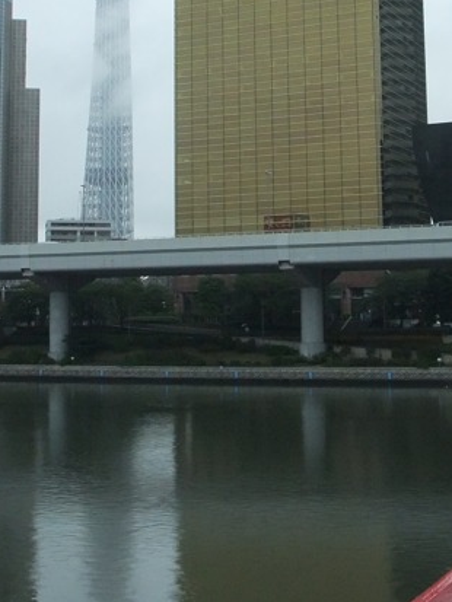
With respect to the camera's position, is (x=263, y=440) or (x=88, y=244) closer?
(x=263, y=440)

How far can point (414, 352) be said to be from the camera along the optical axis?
49.4 metres

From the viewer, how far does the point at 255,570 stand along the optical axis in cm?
1462

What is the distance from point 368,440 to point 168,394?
624 inches

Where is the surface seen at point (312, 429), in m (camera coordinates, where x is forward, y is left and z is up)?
(30.40, -2.34, -3.40)

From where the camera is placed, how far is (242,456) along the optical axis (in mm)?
25475

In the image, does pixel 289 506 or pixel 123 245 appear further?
pixel 123 245

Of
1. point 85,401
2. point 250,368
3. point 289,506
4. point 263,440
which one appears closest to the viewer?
point 289,506

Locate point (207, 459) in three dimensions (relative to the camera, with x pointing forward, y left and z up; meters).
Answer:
(24.99, 0.39, -3.45)

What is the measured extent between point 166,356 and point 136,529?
3557 cm

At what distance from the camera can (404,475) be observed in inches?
870

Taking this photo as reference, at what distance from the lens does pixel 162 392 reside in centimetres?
4287

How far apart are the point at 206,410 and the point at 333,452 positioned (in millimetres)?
11101

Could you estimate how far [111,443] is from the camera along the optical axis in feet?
92.4

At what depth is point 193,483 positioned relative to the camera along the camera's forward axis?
71.2ft

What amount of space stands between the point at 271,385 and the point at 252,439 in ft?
51.3

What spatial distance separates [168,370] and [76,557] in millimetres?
31389

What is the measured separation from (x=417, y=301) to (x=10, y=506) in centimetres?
4483

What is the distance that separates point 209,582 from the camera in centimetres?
1406

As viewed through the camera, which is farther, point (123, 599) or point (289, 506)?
point (289, 506)

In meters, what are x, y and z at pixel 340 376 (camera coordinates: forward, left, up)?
(43.23, -4.41, -2.87)

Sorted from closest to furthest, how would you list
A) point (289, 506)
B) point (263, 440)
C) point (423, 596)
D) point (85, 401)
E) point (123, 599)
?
1. point (423, 596)
2. point (123, 599)
3. point (289, 506)
4. point (263, 440)
5. point (85, 401)

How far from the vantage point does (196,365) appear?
168 feet
